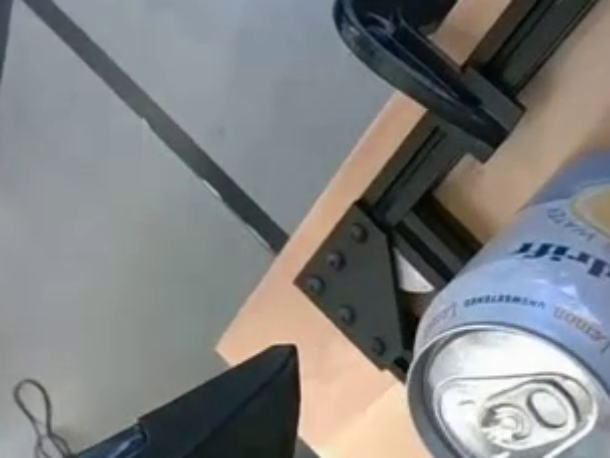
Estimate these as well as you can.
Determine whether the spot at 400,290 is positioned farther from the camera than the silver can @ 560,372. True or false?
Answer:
true
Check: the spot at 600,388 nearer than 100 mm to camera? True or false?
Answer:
false
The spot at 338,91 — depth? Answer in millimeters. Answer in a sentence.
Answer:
The spot at 338,91 lies at roughly 1295 mm from the camera.
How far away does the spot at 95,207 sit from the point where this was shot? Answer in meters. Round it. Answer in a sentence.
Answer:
The distance between the lens and the spot at 95,207 is 1.94 m.
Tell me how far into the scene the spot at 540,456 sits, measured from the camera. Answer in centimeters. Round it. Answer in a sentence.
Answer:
Measured from the camera, the spot at 540,456 is 15 cm away.
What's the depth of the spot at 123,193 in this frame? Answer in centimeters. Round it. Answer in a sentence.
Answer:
From where the picture was taken, the spot at 123,193 is about 184 cm away.
